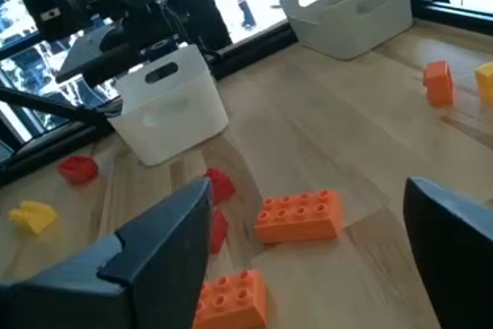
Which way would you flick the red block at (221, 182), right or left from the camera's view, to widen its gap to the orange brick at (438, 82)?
left
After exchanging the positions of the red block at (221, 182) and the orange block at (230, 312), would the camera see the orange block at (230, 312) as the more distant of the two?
yes
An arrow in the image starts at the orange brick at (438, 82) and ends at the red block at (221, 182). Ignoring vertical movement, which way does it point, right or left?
left
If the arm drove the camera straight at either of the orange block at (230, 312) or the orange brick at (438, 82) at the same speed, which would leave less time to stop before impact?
the orange block
